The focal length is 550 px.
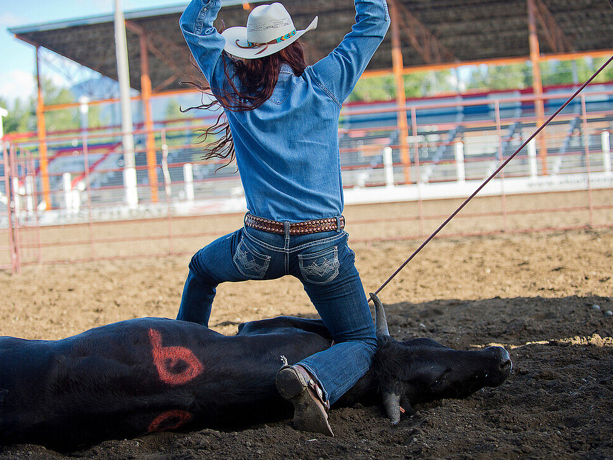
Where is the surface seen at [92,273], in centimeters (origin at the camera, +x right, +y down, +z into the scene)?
(-234, 48, 610)

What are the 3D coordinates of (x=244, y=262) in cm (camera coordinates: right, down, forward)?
(-22, 12, 198)

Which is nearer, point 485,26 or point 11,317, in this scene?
point 11,317

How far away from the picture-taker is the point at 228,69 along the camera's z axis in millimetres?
1951

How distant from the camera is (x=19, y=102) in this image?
43.3m

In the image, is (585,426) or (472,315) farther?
(472,315)

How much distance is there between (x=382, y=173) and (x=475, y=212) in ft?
13.4

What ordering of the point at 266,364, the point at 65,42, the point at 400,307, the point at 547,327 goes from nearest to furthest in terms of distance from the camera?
the point at 266,364, the point at 547,327, the point at 400,307, the point at 65,42

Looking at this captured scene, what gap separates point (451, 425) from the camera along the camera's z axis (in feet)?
6.18

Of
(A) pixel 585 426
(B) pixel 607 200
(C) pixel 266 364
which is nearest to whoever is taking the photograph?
(A) pixel 585 426

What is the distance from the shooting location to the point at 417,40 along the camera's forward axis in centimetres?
1743

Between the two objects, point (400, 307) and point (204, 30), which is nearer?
point (204, 30)

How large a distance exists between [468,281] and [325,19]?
41.2 ft

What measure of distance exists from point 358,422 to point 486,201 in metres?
8.75

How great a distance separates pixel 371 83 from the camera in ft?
146

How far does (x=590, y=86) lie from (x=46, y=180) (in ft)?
54.7

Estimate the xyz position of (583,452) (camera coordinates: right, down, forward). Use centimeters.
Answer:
(80, 64, 157)

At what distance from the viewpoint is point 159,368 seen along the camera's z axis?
74.0 inches

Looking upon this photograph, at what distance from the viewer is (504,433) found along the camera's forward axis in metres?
1.78

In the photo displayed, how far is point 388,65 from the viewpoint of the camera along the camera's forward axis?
67.2 feet

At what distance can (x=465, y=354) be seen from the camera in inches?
89.6

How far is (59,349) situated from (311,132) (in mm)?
1127

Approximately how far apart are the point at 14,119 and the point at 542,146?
38.1 m
